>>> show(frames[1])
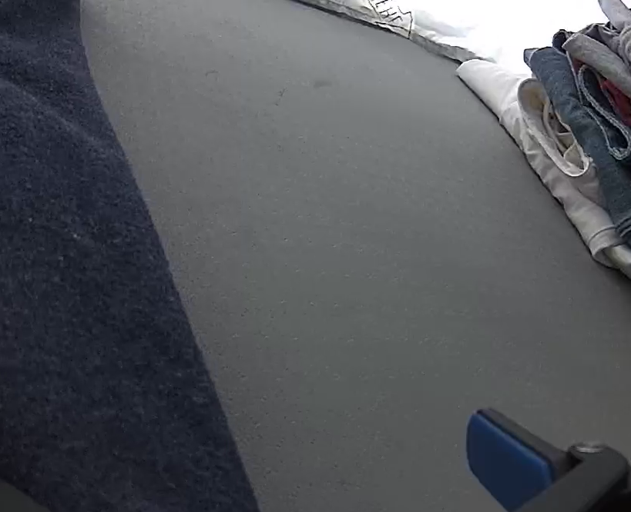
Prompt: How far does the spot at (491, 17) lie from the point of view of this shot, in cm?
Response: 68.5 cm.

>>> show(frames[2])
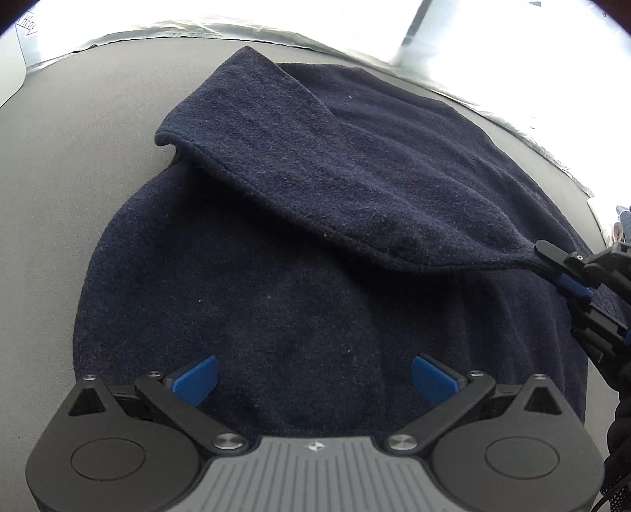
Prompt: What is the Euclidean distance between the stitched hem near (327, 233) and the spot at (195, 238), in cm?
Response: 8.4 cm.

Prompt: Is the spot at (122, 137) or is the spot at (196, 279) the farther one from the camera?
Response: The spot at (122, 137).

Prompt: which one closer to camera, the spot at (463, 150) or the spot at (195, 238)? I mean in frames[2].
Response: The spot at (195, 238).

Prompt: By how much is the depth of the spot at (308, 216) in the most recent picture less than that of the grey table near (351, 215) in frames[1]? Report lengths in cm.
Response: 15.3 cm.

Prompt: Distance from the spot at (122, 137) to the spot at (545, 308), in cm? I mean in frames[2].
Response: 48.5 cm.

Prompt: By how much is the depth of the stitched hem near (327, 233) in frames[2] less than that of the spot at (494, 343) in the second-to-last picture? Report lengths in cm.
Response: 13.0 cm.

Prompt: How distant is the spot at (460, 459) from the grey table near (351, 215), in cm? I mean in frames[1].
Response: 15.0 cm.

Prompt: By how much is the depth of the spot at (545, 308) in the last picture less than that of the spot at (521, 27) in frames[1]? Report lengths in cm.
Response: 46.0 cm.

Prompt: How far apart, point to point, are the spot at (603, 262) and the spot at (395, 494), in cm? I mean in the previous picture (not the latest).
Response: 35.0 cm.

